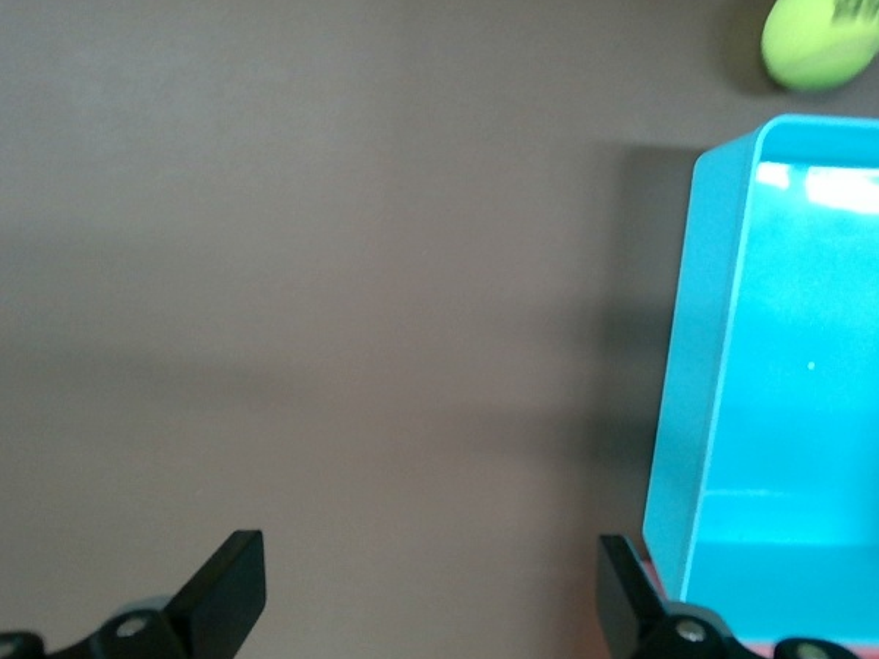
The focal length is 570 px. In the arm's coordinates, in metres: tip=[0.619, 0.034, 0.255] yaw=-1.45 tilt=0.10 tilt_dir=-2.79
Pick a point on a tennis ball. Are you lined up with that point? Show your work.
Tennis ball: pixel (825, 31)
Going straight down, the gripper lands at: (445, 349)
Gap right in the image ≈ 0.219 m
Gap up in the image ≈ 0.195 m
Image right, in the arm's axes = (cos(yaw), sin(yaw)) = (cos(-1.45), sin(-1.45)) = (0.121, -0.993)
Image up, in the arm's axes = (-sin(yaw), cos(yaw)) = (0.993, 0.121)
Move = gap right × image right + gap up × image up = 0.219 × (0.121, -0.993) + 0.195 × (0.993, 0.121) = (0.220, -0.194) m
New position = tip + move = (0.619, 0.034) + (0.220, -0.194) = (0.839, -0.160) m
Length of the move = √(0.220² + (-0.194)²) = 0.293 m
Lined up (within 0.02 m)? 0.293 ≥ 0.02, so no
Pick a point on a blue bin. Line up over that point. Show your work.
Blue bin: pixel (793, 513)
Going straight down, the gripper lands at: (445, 349)
Gap right in the image ≈ 0.278 m
Gap up in the image ≈ -0.143 m
Image right, in the arm's axes = (cos(yaw), sin(yaw)) = (cos(-1.45), sin(-1.45)) = (0.121, -0.993)
Image up, in the arm's axes = (-sin(yaw), cos(yaw)) = (0.993, 0.121)
Move = gap right × image right + gap up × image up = 0.278 × (0.121, -0.993) + (-0.143) × (0.993, 0.121) = (-0.108, -0.293) m
New position = tip + move = (0.619, 0.034) + (-0.108, -0.293) = (0.511, -0.259) m
Length of the move = √((-0.108)² + (-0.293)²) = 0.312 m
Lined up to begin with (within 0.02 m)? 0.312 ≥ 0.02, so no
